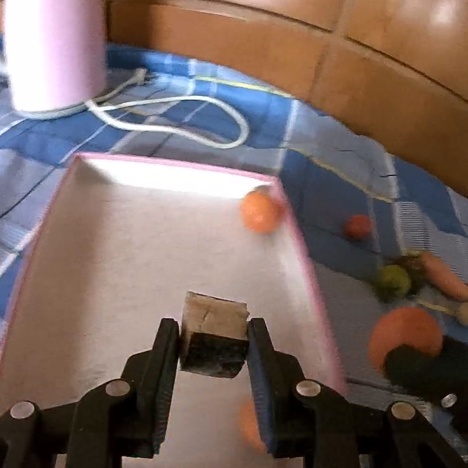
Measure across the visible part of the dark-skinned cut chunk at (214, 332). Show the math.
True size ≈ 3.1 cm
Opposite edges: (208, 376), (220, 298)
Size in the image = √((220 − 208)² + (376 − 298)²) = 79 px
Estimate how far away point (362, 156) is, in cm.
39.5
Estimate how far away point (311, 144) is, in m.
0.39
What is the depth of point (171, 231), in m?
0.25
